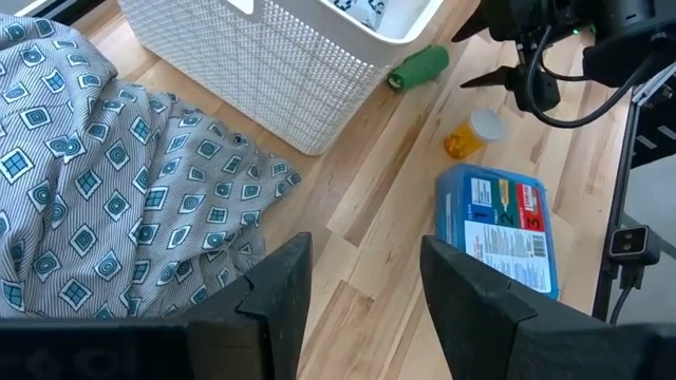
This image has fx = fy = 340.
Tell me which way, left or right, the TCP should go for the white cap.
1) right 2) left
1
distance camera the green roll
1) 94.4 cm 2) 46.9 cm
2
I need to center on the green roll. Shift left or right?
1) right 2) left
1
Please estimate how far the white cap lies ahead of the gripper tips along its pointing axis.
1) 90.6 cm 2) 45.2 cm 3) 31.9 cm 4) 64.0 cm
3
